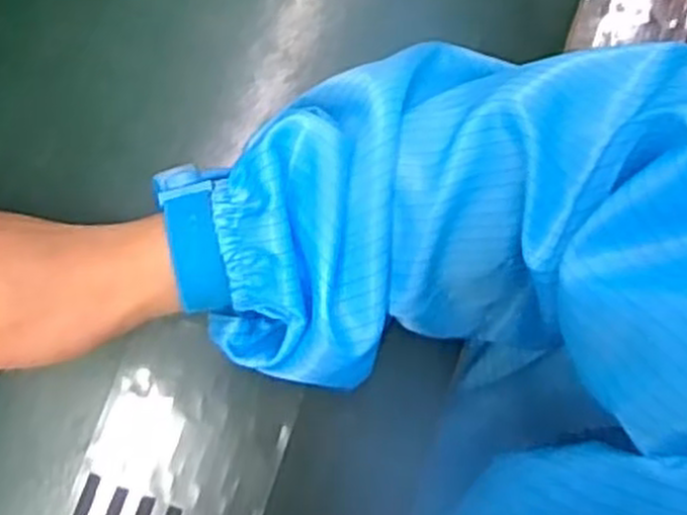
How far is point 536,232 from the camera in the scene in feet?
0.99

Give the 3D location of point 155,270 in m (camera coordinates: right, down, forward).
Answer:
(-0.078, 0.004, 0.329)

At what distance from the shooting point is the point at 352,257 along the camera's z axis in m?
0.32

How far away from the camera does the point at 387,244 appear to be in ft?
1.05

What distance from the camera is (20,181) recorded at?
374 mm

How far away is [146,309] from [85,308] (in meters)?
0.02

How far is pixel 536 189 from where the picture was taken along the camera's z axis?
30.2cm

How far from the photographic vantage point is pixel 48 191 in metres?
0.38

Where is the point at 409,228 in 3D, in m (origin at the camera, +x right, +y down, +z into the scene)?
(0.025, -0.013, 0.321)

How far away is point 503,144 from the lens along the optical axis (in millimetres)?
305

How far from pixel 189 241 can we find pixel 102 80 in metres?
0.11

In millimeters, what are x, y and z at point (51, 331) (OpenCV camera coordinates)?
(-115, 28, 314)

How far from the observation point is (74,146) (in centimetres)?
38.0

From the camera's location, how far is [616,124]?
0.958 feet
